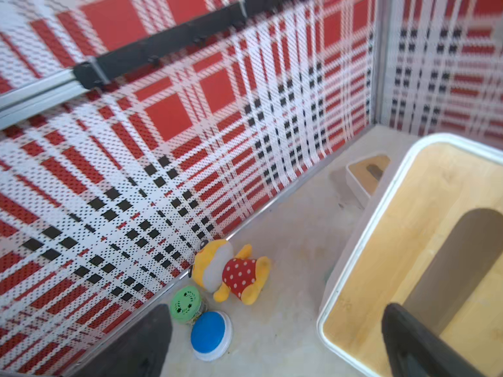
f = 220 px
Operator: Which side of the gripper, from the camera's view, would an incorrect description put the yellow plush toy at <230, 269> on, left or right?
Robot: right
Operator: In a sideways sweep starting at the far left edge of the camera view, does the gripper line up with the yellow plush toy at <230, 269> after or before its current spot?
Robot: before
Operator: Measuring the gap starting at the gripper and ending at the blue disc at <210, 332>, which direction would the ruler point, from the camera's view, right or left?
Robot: left
